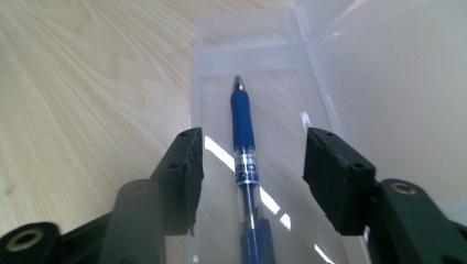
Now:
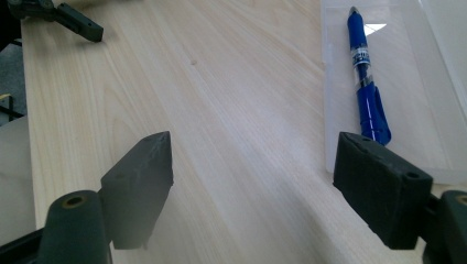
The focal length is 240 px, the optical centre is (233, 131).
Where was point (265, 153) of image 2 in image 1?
out of view
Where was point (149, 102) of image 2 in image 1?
out of view
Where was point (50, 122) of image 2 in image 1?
out of view
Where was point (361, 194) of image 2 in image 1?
on the gripper
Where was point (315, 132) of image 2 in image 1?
out of view
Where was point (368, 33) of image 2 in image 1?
[260, 113]
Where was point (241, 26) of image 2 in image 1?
[93, 113]
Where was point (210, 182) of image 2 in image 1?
out of view
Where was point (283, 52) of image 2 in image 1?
[146, 156]
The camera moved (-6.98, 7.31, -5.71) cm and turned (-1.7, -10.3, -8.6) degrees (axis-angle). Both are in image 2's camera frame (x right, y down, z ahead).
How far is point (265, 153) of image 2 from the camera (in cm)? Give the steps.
Match in image 1: out of view, so can't triangulate
Estimated depth: about 16.0 cm
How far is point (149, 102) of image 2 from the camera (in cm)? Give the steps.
Match in image 1: out of view, so can't triangulate
Estimated depth: about 19.9 cm
